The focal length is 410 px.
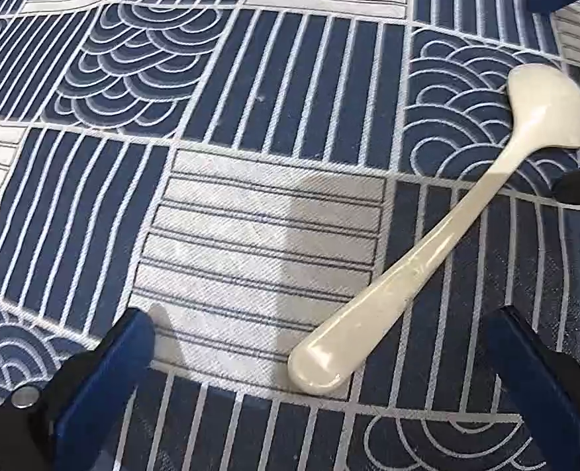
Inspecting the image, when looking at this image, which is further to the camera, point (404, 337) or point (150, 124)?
point (150, 124)

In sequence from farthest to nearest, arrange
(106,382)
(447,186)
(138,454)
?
(447,186)
(138,454)
(106,382)

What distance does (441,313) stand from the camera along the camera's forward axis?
0.376 feet

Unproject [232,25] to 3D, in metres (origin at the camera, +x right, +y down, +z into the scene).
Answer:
(-0.026, -0.089, 0.156)

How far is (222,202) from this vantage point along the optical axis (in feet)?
0.428

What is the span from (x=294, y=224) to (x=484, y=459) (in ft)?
0.311

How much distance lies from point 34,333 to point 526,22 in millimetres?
243

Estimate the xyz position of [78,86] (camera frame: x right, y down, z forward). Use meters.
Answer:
(-0.094, -0.063, 0.153)

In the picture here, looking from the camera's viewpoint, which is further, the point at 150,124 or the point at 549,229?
the point at 150,124

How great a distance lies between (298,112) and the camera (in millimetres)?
139

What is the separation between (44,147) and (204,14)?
91 millimetres

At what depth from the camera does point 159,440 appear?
0.108 metres

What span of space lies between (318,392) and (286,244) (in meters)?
0.045

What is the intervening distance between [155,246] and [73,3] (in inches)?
6.14

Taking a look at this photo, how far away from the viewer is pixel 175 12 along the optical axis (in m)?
0.163

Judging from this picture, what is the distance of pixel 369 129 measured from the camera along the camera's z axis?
0.135 m

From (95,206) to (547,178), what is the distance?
0.162 metres

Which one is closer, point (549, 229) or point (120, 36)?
point (549, 229)

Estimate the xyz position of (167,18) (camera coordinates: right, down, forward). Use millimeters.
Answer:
(-58, -97, 161)

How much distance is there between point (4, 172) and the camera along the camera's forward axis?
14.2 centimetres

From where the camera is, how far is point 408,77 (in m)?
0.142

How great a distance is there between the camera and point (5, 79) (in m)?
0.161

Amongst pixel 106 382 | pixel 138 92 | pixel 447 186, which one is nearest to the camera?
pixel 106 382
